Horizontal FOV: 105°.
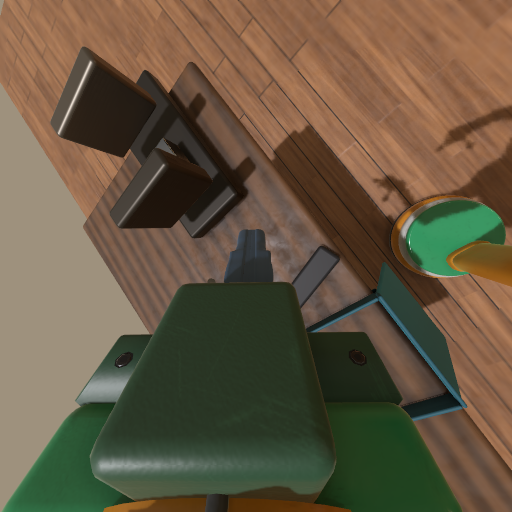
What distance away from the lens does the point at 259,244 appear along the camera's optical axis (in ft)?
0.453

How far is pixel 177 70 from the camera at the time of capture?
1.462m

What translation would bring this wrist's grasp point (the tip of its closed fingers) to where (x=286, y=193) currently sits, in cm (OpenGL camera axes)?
(7.6, 13.4, -29.4)

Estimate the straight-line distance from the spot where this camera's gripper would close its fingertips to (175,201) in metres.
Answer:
0.277

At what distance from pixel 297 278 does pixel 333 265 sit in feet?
0.284

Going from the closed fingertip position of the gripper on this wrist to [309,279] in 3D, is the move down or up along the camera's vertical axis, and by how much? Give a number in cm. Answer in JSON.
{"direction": "down", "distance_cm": 7.1}

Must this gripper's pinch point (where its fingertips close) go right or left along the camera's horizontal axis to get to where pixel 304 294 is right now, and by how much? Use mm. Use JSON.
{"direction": "right", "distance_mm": 119}

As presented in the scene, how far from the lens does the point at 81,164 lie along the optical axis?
1985 millimetres

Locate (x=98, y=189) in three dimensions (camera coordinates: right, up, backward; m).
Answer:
(-1.590, 0.671, -1.951)

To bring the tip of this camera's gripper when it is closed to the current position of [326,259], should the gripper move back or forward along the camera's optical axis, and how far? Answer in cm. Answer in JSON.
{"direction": "forward", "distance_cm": 26.5}

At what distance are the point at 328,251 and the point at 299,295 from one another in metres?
0.125

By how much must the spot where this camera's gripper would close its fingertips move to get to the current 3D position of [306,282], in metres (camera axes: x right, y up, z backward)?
(0.123, -0.078, -0.288)

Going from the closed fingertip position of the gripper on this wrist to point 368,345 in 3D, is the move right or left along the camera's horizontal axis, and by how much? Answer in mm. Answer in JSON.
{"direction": "right", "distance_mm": 37}

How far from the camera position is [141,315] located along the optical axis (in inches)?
27.69

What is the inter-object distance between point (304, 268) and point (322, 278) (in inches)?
1.80

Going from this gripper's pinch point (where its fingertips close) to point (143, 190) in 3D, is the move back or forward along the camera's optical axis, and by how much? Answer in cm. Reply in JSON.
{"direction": "forward", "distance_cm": 14.4}

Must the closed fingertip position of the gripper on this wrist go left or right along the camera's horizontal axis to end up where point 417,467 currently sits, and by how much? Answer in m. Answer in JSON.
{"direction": "right", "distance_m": 0.033}

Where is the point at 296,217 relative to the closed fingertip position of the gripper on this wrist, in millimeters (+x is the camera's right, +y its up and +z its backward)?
(100, 77, -294)

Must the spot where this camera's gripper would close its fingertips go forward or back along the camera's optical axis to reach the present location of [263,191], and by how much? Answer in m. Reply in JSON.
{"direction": "forward", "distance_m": 0.313}

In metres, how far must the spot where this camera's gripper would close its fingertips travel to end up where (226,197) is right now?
0.328
